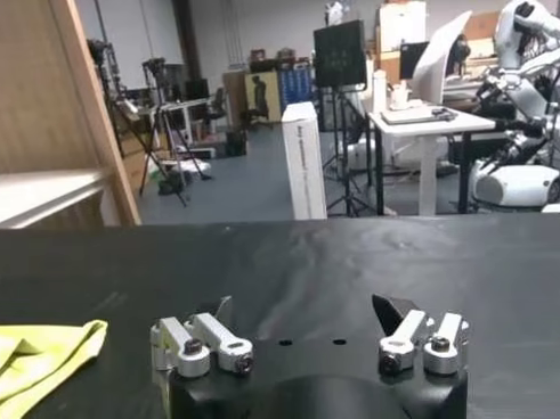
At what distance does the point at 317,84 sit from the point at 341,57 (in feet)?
0.71

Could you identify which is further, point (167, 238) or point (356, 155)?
point (356, 155)

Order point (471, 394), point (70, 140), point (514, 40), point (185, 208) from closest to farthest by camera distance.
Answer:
1. point (471, 394)
2. point (70, 140)
3. point (514, 40)
4. point (185, 208)

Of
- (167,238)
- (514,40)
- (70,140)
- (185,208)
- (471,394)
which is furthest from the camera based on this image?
(185,208)

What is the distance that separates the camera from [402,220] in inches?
23.41

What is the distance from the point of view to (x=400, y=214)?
2.62 meters

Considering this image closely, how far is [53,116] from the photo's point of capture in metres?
1.58

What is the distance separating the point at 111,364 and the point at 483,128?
1.28 meters

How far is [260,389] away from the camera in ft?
0.45

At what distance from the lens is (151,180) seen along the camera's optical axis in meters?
4.44

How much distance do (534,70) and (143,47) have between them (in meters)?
5.91

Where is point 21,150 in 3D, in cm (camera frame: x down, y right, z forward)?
(-25.2, -111.4, 162.6)

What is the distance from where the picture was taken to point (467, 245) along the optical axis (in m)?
0.49

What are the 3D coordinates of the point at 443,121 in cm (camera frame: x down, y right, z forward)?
(-32.2, 59.6, 136.5)

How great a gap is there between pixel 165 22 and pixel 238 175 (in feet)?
13.59

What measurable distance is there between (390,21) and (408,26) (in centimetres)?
33.4

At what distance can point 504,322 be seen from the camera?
0.35 meters

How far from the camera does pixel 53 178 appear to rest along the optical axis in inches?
50.75

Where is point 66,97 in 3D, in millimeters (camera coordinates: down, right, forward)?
(-459, -873, 1551)

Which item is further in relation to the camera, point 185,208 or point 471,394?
point 185,208

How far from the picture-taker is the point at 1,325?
44.7 cm

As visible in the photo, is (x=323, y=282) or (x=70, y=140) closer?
(x=323, y=282)

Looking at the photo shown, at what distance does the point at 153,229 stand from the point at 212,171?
395.8 cm
